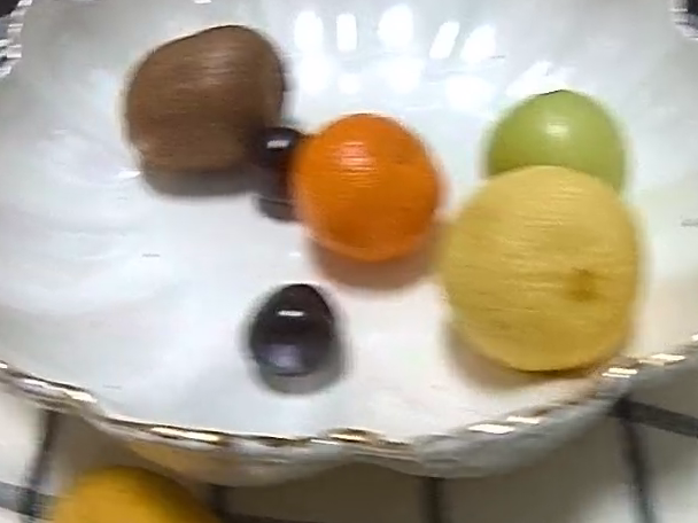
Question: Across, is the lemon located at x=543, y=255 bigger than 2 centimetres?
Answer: Yes

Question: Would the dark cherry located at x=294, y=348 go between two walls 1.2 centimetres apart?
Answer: No

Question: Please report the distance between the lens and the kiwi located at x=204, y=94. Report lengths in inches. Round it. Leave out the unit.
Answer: 9

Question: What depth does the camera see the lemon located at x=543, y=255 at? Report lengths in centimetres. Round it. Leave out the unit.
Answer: 16

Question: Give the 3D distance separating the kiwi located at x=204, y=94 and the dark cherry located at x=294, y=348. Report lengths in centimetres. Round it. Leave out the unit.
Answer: 10

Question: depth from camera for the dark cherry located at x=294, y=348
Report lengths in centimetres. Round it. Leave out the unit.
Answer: 19

